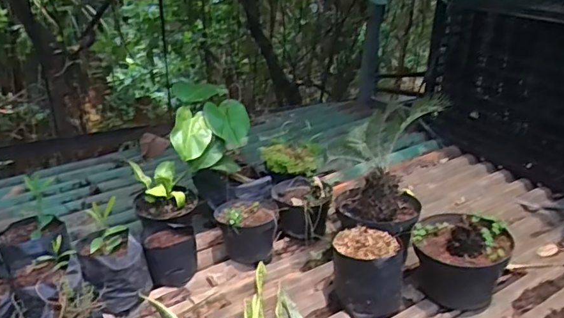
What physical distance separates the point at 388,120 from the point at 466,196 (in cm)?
59.4

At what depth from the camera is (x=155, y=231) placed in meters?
1.281

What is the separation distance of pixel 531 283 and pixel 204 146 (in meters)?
0.860

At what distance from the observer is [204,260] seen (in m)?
1.343

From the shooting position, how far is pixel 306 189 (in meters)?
1.434

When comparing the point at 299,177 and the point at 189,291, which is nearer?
the point at 189,291

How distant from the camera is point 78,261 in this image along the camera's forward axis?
1.116 meters

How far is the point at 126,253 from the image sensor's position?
116.4cm

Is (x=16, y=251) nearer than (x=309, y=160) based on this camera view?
Yes

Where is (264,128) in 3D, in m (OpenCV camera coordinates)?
(-0.077, -0.127, 2.158)

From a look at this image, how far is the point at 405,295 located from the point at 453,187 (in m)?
0.622

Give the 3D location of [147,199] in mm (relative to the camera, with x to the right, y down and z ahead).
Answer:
(-353, 107, 1317)

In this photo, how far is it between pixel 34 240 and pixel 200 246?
415mm

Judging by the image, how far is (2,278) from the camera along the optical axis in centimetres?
106.1

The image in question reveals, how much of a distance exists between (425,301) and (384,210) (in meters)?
0.223

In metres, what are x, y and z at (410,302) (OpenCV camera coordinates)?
(0.300, 0.336, 1.203)

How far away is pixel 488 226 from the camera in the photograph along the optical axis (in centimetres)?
115.6

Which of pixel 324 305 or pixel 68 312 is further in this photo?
pixel 324 305

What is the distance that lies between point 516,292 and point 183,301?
2.516 ft

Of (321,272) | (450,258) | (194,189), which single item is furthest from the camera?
(194,189)

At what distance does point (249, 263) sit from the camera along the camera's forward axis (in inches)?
50.36

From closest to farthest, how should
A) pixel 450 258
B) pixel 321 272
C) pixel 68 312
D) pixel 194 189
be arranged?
pixel 68 312 < pixel 450 258 < pixel 321 272 < pixel 194 189

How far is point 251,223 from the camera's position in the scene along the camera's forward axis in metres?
1.305
